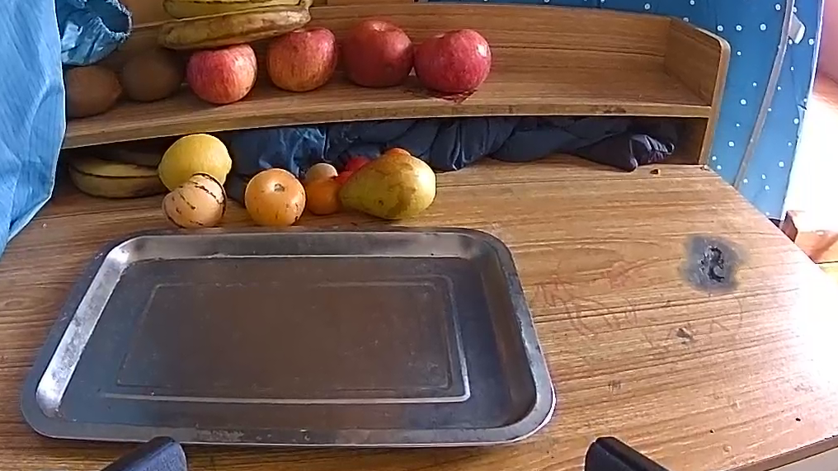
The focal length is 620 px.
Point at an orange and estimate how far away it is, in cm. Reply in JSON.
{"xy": [275, 197], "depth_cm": 46.7}
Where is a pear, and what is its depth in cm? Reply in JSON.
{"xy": [398, 186], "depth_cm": 46.9}
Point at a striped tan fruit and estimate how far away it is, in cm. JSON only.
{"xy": [196, 204], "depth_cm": 45.8}
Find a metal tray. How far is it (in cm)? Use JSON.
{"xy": [393, 338], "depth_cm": 38.6}
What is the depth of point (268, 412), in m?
0.336
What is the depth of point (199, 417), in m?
0.332
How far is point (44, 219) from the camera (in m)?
0.510
